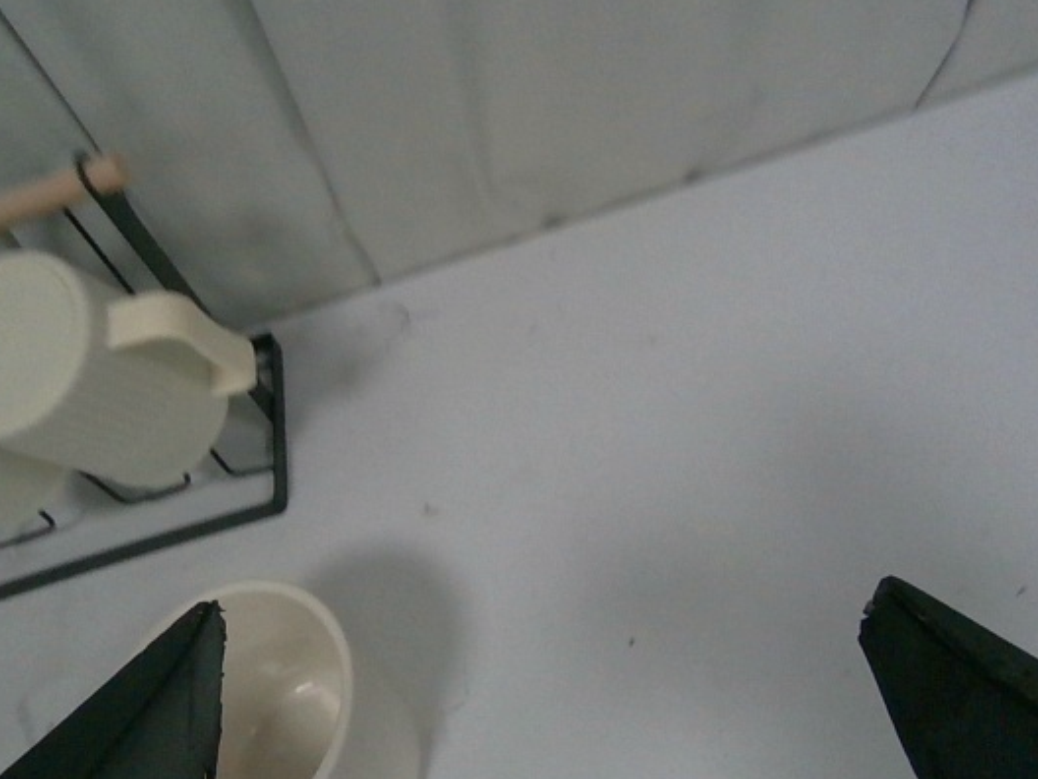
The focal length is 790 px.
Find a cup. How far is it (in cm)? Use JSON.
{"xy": [50, 366], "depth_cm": 28.0}
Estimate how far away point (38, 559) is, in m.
0.429
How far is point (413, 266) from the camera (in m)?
0.475
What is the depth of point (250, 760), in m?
0.335
